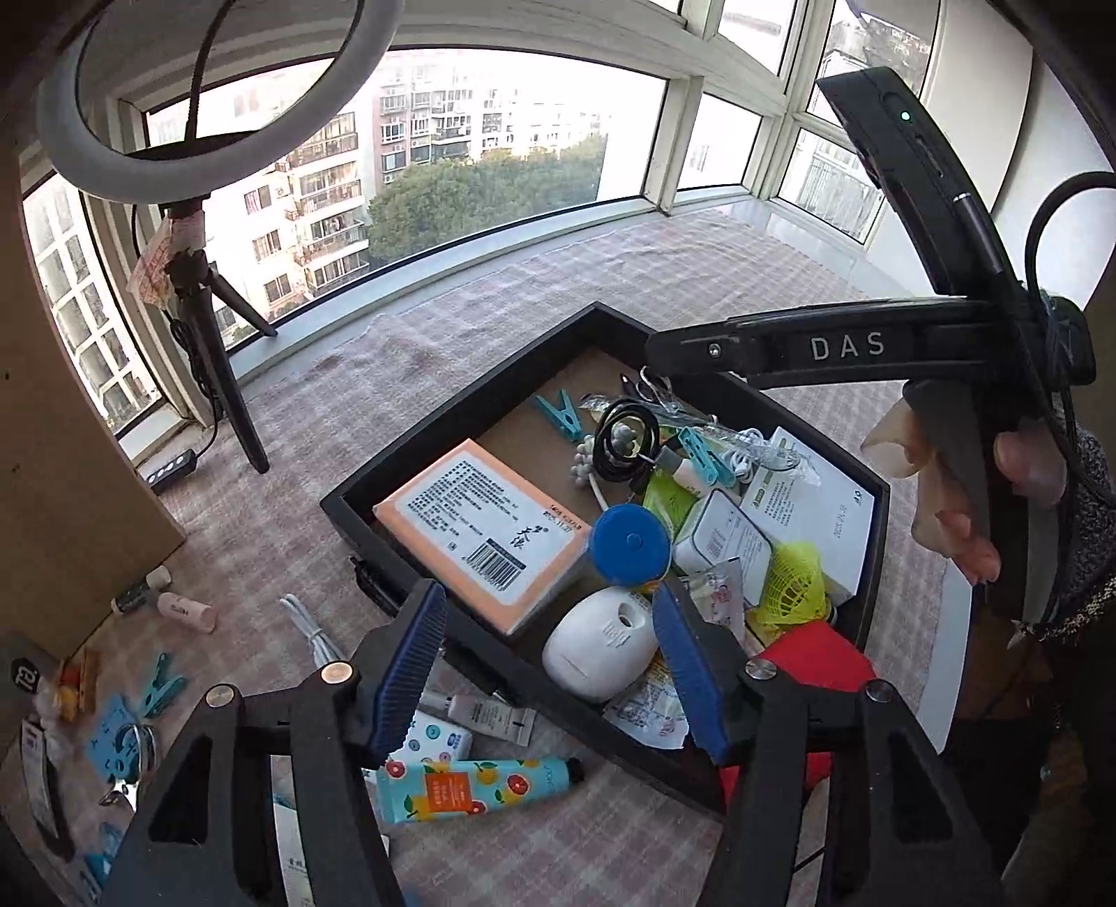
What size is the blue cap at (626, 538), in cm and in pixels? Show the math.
True span ≈ 4.8 cm
Edge pixels: (615, 506), (642, 583)
Span in pixels = sqrt((642 - 615)^2 + (583 - 506)^2) = 82 px
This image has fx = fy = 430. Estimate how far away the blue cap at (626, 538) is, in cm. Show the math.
Distance = focal length * true span / span in pixels = 430 * 4.8 / 82 = 25.2 cm
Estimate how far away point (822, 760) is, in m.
0.156
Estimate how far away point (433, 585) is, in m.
0.109
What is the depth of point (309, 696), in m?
0.064
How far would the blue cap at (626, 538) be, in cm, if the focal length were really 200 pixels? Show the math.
Distance = focal length * true span / span in pixels = 200 * 4.8 / 82 = 11.7 cm
